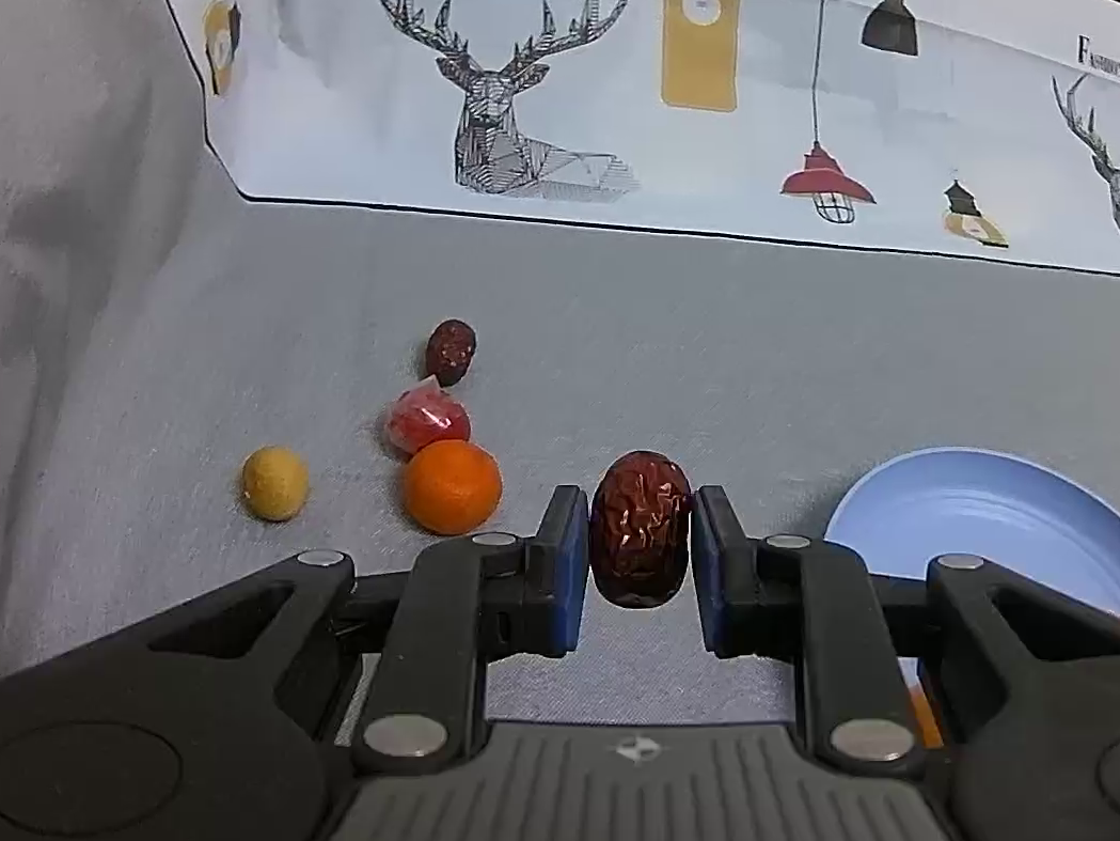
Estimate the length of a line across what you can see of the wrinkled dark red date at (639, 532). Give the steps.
Real size ≈ 3.1 cm
Edges: (633, 608), (646, 451)
Size in pixels = √((646 − 633)² + (608 − 451)²) = 158 px
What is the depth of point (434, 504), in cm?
28.1
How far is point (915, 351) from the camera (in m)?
0.471
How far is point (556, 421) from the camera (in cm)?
35.8
